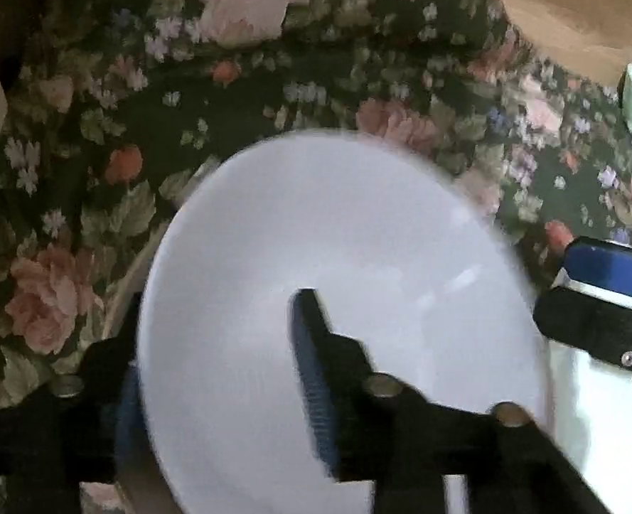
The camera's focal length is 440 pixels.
**Question:** camera distance: the spot at (414, 114) less than the spot at (395, 215)? (Y/N)
**Answer:** N.

**Question:** Is the spot at (248, 284) in front of the spot at (84, 399), as seen from the camera? (Y/N)
**Answer:** N.

**Question:** The spot at (211, 85) or the spot at (19, 124), which one's closer?
**Answer:** The spot at (19, 124).

